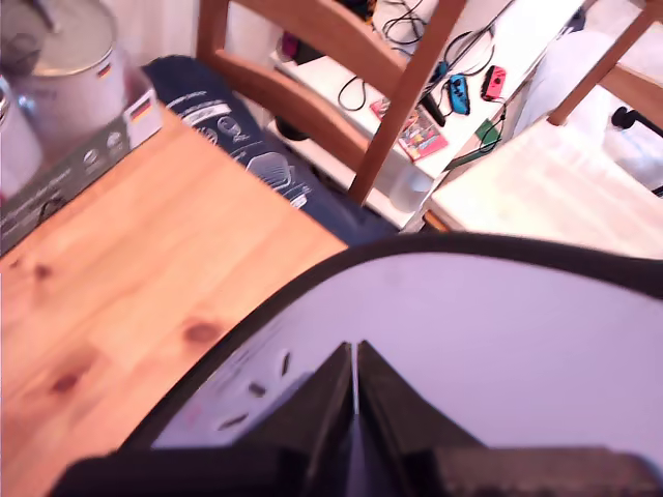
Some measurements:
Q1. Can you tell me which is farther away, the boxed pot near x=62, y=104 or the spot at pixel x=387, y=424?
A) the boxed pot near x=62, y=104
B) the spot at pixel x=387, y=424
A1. A

